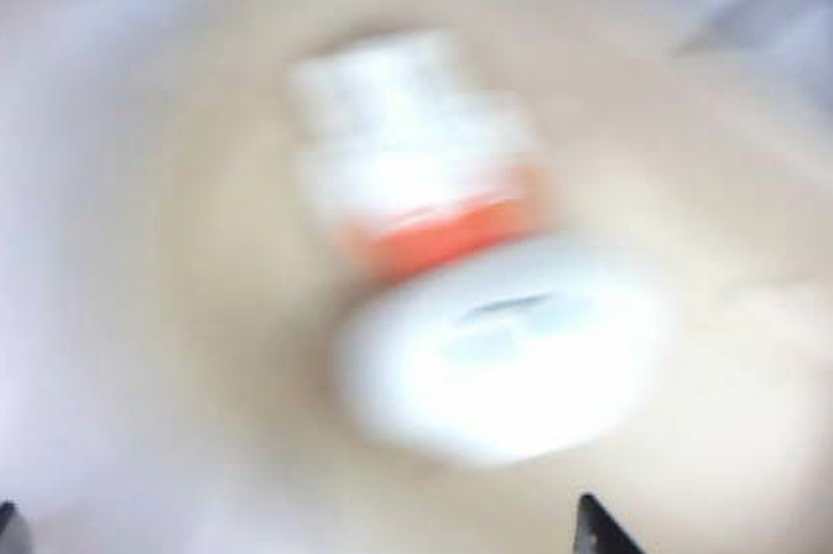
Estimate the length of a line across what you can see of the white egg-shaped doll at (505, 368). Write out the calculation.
Physical size ≈ 4.2 cm
Edge pixels: (468, 258), (535, 457)
Apparent size = sqrt((535 - 468)^2 + (457 - 258)^2) = 210 px
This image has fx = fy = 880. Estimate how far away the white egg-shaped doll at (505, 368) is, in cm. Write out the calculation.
Depth = focal length * physical size / apparent size = 880 * 4.2 / 210 = 17.6 cm
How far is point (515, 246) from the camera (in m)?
0.18
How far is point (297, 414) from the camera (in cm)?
20.2
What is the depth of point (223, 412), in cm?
20.1
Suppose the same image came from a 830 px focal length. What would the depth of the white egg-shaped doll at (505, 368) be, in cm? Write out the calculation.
Depth = focal length * physical size / apparent size = 830 * 4.2 / 210 = 16.6 cm
